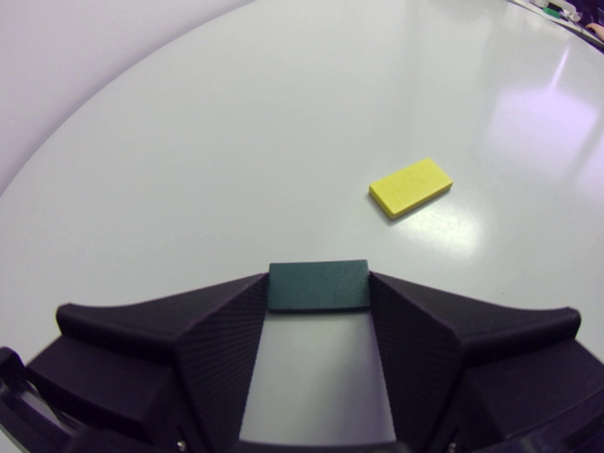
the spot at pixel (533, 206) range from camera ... 124 millimeters
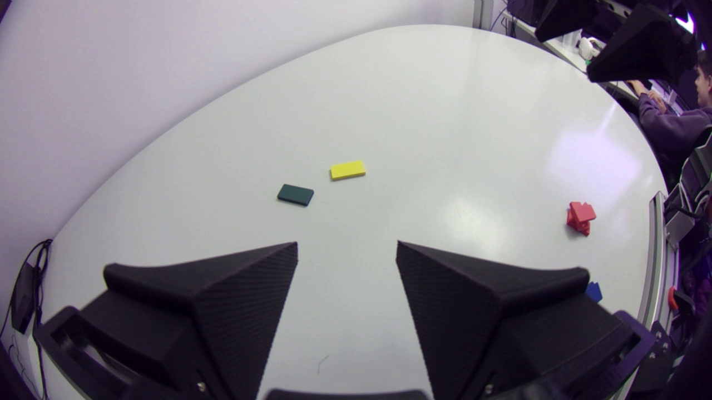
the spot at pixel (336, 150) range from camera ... 344 millimeters
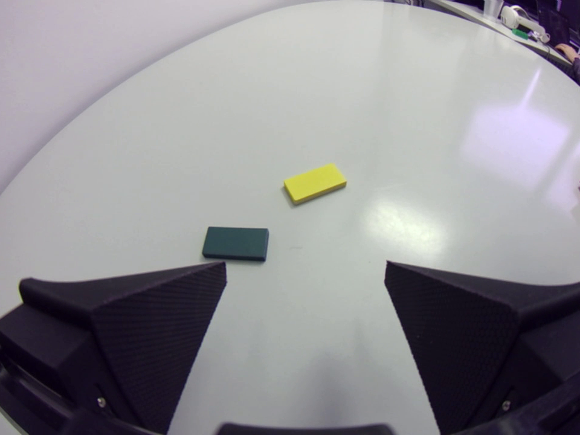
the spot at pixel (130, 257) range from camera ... 177 millimeters
